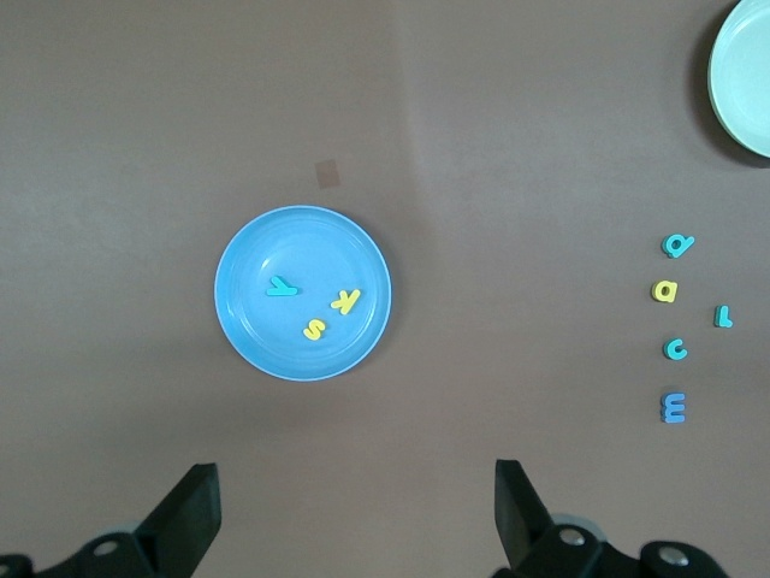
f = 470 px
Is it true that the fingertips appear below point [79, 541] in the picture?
No
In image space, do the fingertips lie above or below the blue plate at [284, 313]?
Below
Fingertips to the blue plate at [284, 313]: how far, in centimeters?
Approx. 39.6 centimetres
